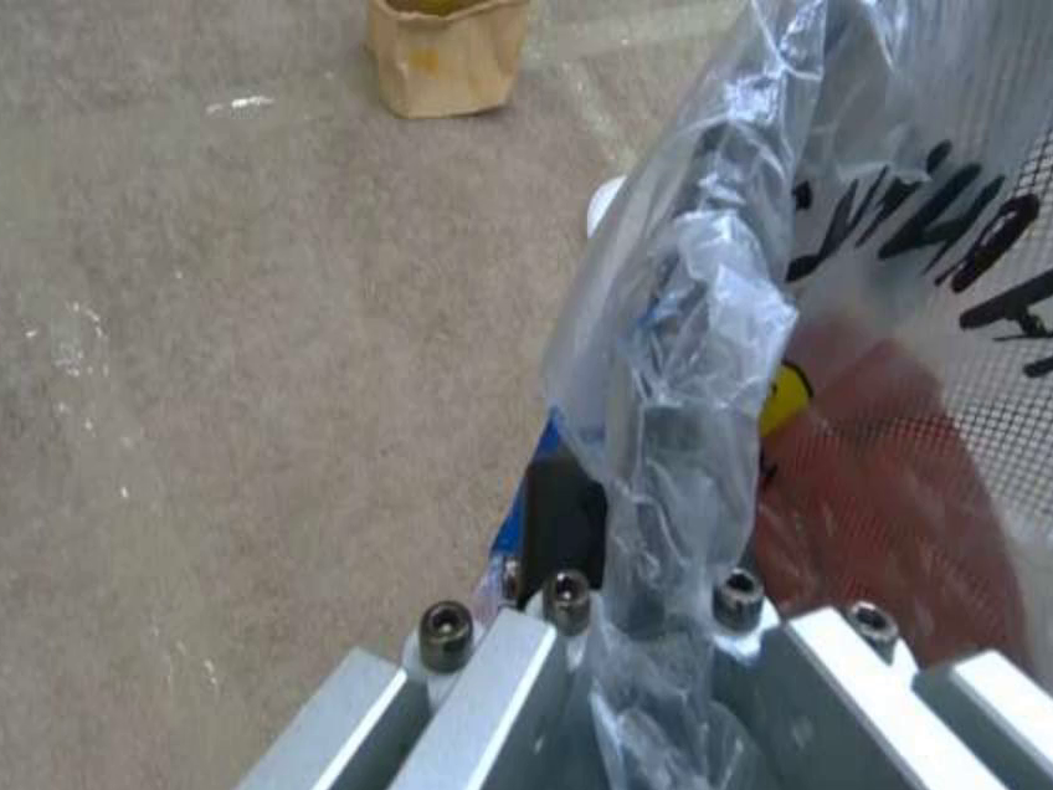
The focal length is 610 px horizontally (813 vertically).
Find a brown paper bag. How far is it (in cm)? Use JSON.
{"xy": [447, 54], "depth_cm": 61.6}
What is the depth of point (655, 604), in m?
0.095
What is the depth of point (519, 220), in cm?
62.3
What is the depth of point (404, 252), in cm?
55.5
